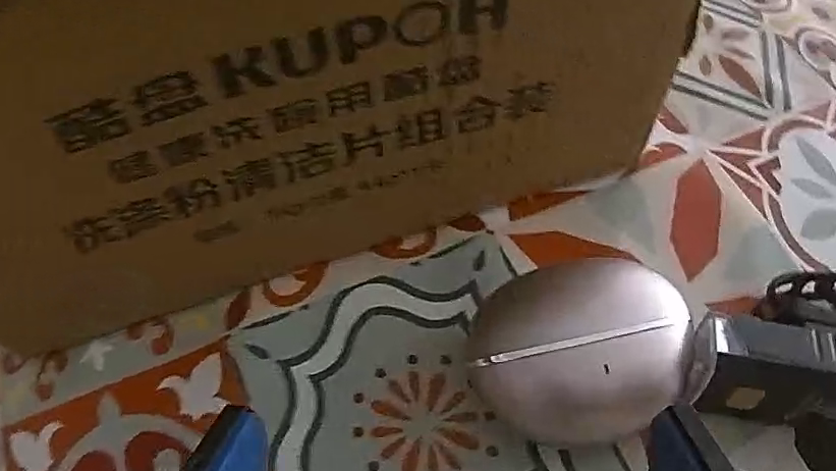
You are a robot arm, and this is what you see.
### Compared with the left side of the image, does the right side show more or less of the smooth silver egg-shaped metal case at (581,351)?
more

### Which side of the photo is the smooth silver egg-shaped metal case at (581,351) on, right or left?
right

